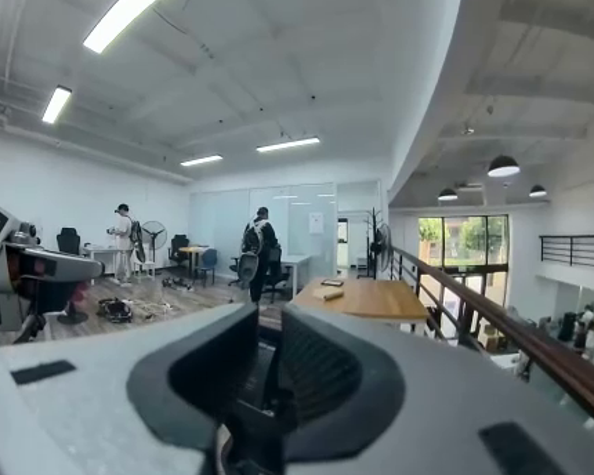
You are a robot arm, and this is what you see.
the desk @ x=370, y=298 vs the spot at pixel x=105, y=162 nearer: desk @ x=370, y=298
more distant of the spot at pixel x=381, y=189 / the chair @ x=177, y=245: chair @ x=177, y=245
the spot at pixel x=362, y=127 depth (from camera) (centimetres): 421
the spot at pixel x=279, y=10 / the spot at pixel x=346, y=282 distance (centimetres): 329
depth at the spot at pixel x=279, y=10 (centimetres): 156
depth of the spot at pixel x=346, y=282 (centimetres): 233
